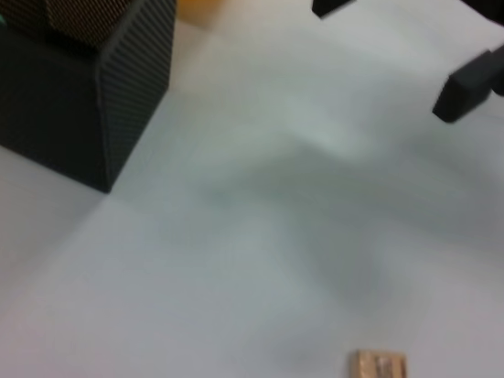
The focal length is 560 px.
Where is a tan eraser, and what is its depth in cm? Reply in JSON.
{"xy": [380, 365], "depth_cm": 24.6}
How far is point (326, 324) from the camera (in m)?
0.259
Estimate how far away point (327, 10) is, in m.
0.229
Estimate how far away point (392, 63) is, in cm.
32.9
